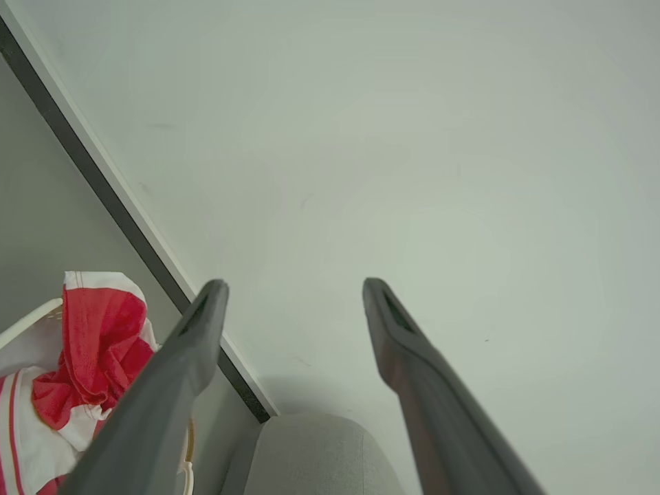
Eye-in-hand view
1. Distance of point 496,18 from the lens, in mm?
465 mm.
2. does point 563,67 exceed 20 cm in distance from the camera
Yes.
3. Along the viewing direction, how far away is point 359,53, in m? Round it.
I'd say 0.49 m.
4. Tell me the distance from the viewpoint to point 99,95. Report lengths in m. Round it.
I'd estimate 0.52 m.
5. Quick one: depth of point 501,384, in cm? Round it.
Somewhere near 77 cm.
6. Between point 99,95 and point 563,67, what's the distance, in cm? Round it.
Roughly 69 cm.
